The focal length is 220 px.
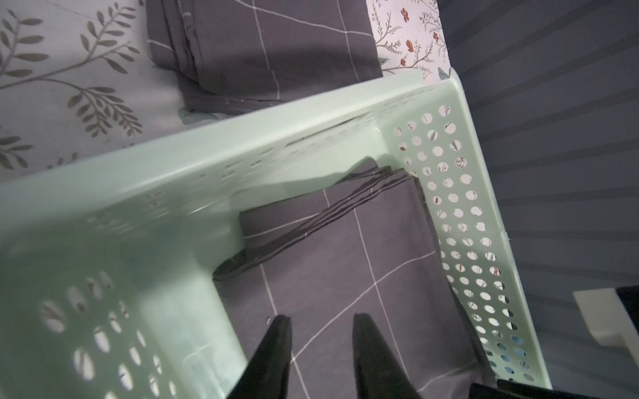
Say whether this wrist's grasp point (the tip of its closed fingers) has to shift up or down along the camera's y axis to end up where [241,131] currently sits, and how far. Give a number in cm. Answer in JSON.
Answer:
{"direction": "up", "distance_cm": 7.3}

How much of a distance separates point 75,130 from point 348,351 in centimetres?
20.9

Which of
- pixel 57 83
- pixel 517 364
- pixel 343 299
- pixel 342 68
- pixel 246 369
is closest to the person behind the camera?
pixel 246 369

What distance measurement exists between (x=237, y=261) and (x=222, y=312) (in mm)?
32

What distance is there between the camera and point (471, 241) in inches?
8.51

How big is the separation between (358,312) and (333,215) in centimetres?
7.4

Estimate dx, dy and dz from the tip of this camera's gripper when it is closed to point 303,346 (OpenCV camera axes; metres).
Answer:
(-0.010, 0.041, 0.053)

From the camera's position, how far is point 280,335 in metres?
0.080

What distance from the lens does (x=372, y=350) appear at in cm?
7.2

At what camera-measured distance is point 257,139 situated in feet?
0.267

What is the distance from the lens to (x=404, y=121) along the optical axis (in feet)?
0.705

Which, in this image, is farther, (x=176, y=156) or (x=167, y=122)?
(x=167, y=122)

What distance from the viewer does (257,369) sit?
0.065m

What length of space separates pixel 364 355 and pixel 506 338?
258mm

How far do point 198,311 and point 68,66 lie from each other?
14.0 centimetres

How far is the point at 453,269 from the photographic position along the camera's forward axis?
0.790ft

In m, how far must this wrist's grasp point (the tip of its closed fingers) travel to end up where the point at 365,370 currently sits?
0.029

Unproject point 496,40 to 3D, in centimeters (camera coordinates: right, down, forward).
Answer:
(28.1, -23.6, 35.4)

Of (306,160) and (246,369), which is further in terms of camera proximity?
(306,160)

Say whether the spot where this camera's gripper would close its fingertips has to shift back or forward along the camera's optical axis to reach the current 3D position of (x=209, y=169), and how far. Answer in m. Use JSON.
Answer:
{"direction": "back", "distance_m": 0.019}

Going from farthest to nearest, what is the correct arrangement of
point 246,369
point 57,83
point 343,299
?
point 343,299, point 57,83, point 246,369

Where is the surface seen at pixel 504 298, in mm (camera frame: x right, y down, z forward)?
(181, 91, 217)

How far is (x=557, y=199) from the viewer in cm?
34.2

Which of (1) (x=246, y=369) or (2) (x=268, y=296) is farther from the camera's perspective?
(2) (x=268, y=296)

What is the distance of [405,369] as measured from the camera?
7.47 inches

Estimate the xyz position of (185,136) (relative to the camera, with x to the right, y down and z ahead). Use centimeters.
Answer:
(-4.1, -1.8, 6.9)

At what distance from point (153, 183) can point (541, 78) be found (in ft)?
1.580
